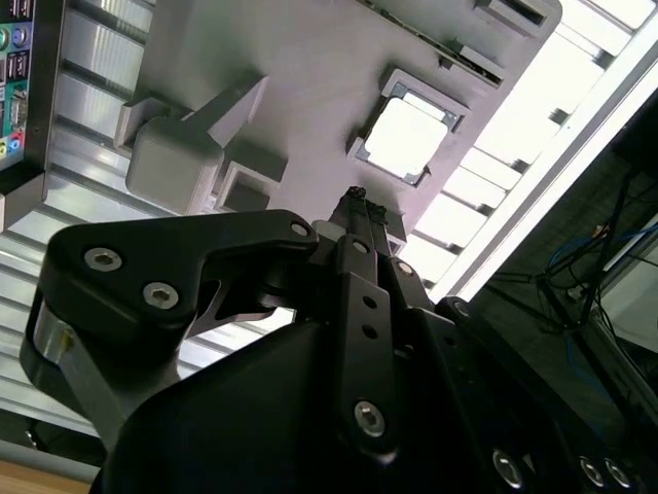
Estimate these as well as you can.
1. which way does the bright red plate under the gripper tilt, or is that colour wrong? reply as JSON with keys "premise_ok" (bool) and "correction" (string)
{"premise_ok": false, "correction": "The plate under the gripper is grey, not bright red."}
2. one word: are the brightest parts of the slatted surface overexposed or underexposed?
Overexposed
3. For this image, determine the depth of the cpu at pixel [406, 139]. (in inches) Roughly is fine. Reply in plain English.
Depth: 10 in.
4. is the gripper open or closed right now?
It looks closed, with the fingertips together.
